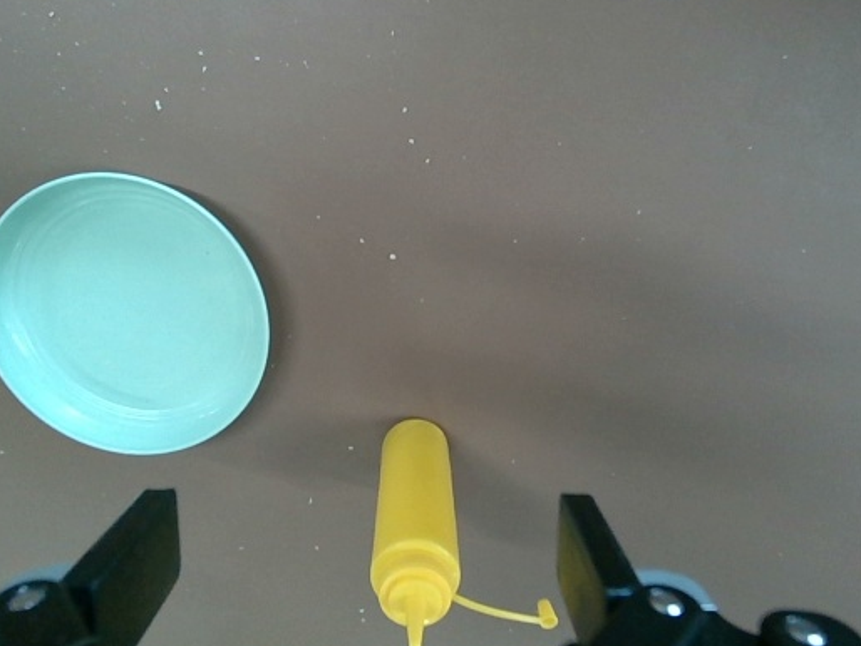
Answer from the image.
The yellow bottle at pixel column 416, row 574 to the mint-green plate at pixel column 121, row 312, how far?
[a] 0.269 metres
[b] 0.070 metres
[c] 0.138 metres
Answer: [a] 0.269 metres
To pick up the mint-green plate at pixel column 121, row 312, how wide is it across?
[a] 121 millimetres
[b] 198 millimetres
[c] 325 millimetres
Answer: [b] 198 millimetres
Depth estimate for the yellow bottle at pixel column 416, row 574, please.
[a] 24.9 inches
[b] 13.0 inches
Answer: [b] 13.0 inches
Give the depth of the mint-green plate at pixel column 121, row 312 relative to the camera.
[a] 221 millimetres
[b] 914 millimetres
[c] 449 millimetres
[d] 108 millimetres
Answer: [c] 449 millimetres
